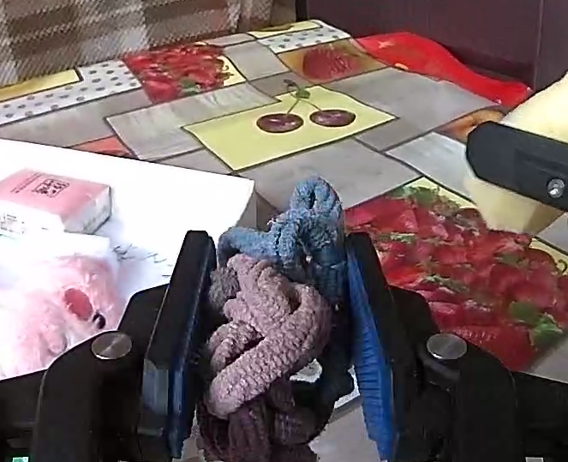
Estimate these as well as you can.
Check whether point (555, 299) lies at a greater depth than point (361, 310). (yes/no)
Yes.
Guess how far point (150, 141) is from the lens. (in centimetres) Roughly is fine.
42
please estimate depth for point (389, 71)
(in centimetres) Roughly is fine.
55
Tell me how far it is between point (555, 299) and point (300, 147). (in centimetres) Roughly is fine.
22
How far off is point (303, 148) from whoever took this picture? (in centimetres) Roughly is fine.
40
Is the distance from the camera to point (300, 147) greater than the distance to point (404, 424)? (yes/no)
Yes.
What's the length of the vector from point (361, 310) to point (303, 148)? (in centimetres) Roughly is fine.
32
